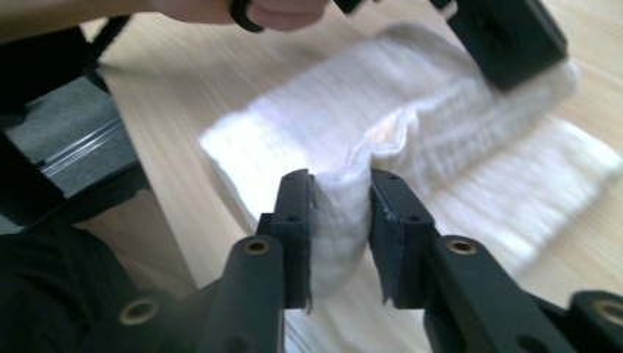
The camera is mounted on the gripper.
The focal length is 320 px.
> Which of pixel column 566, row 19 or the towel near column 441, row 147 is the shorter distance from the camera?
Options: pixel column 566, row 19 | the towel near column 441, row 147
the towel near column 441, row 147
